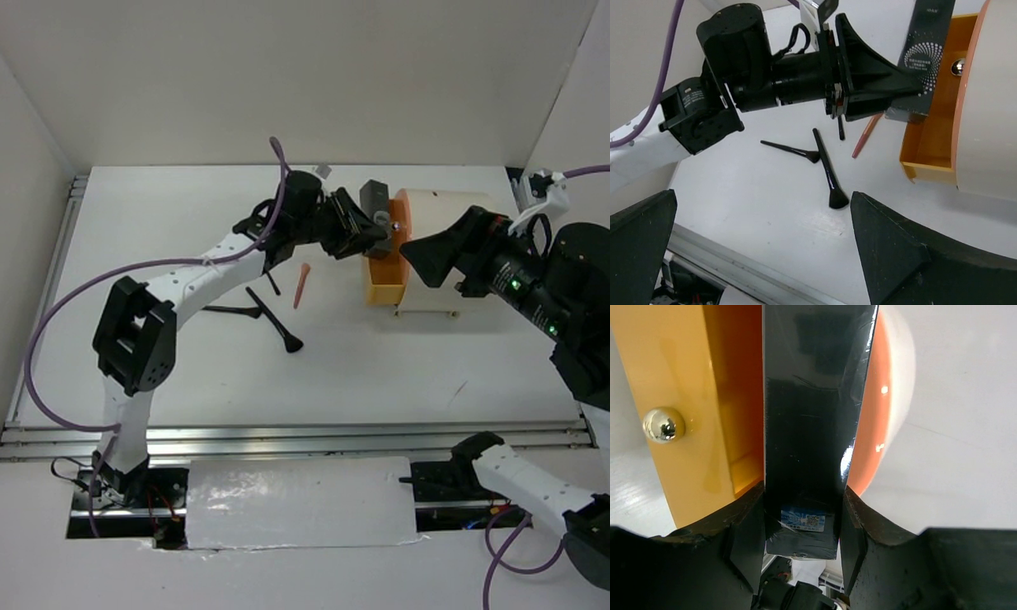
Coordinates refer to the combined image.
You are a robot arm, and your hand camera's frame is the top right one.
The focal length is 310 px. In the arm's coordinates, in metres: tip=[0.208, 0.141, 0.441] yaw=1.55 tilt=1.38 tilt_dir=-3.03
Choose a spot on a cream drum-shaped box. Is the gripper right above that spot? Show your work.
Cream drum-shaped box: pixel (995, 90)
Spot straight below the gripper: (932, 277)
Offset right in the picture ≈ 0.124 m
Offset up in the picture ≈ 0.130 m
Picture right, in the arm's axes = (cos(yaw), sin(yaw)) = (cos(1.55), sin(1.55)) = (0.021, 1.000)
Picture up, in the arm's axes = (-sin(yaw), cos(yaw)) = (-1.000, 0.021)
Move = offset right · picture right + offset up · picture up = 0.124 · (0.021, 1.000) + 0.130 · (-1.000, 0.021) = (-0.127, 0.127) m
Target = tip + move = (0.208, 0.141) + (-0.127, 0.127) = (0.081, 0.268) m
Length of the move = √((-0.127)² + 0.127²) = 0.180 m
Lined up (within 0.02 m)? 0.180 ≥ 0.02, so no
